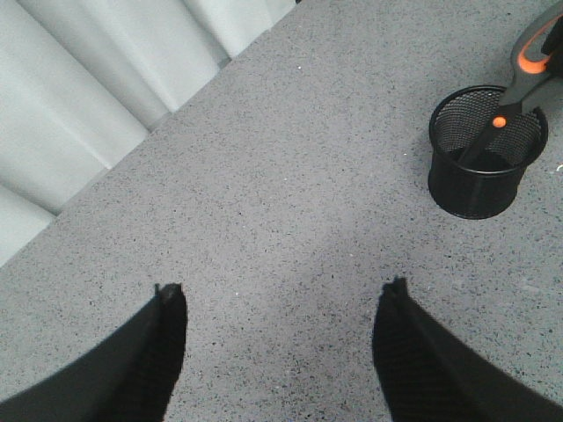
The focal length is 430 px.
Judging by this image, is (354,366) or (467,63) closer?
(354,366)

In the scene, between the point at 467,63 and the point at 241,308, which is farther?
the point at 467,63

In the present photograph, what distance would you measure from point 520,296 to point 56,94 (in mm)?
476

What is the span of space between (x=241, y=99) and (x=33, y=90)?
237 millimetres

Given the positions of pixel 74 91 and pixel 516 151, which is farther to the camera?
pixel 74 91

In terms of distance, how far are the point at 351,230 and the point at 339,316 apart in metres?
0.088

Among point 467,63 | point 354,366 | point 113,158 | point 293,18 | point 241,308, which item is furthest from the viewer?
point 293,18

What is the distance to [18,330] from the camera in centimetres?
48.2

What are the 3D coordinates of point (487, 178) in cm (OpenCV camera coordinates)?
(16.4, -1.2, 34.8)

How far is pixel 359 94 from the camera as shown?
52.5cm

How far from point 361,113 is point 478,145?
0.563ft

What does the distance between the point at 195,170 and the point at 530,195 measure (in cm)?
36.0

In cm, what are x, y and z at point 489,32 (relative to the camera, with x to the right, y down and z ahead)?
(24.7, -19.2, 52.1)

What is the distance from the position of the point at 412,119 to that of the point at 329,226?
0.158 meters

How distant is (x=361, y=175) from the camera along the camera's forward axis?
47.4cm

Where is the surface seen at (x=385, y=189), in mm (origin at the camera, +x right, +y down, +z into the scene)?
(110, -4, 459)

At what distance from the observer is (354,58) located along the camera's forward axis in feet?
1.813

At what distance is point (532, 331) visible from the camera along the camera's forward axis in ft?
1.206

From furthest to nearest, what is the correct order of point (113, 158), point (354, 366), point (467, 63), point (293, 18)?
point (293, 18) → point (113, 158) → point (467, 63) → point (354, 366)

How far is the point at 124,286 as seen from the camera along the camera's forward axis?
0.477 meters

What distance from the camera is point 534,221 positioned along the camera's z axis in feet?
1.336

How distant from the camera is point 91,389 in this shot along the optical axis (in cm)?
6.7

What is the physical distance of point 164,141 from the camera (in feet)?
1.838
